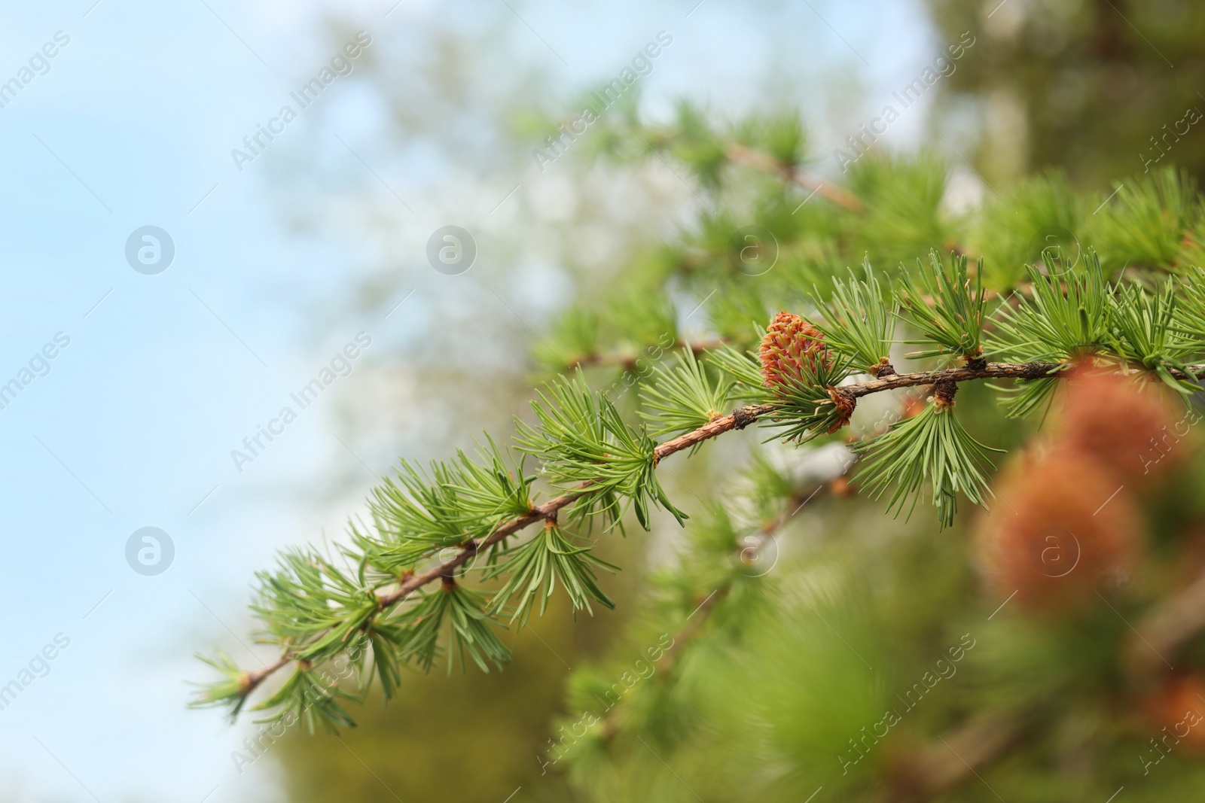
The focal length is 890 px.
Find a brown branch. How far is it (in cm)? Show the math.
Location: (793, 176)
Endpoints: (727, 147), (864, 206)
Span in the image = √((864 − 727)² + (206 − 147)²) = 149 px
Physical span ≈ 4.2 cm
Depth = focal length × physical span / span in the image = 890 × 4.2 / 149 = 25.1 cm
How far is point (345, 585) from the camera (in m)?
0.129
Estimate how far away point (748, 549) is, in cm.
19.0
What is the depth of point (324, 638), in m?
0.125
